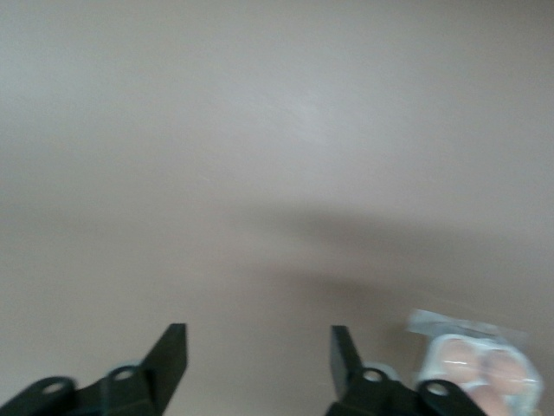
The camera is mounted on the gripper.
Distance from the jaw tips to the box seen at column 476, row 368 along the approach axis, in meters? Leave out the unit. 0.206
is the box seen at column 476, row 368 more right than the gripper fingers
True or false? true
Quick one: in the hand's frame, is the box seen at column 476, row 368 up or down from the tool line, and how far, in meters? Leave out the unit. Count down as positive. 0.136
